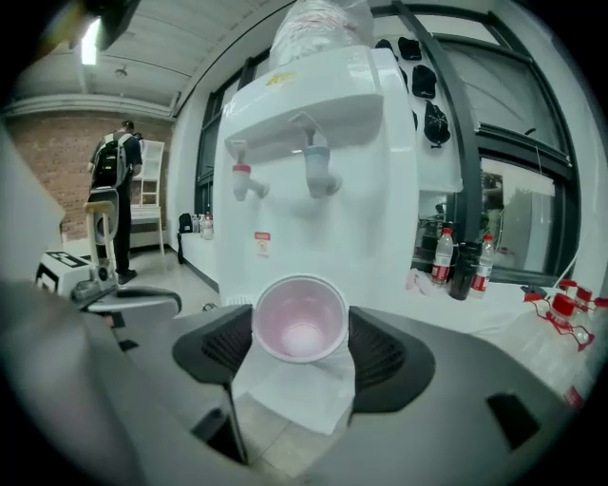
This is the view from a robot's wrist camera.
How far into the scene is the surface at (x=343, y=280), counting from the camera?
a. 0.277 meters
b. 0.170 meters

b

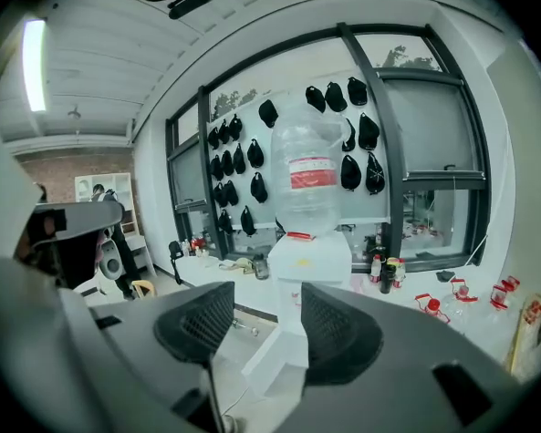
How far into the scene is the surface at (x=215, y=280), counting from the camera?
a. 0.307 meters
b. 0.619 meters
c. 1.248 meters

c

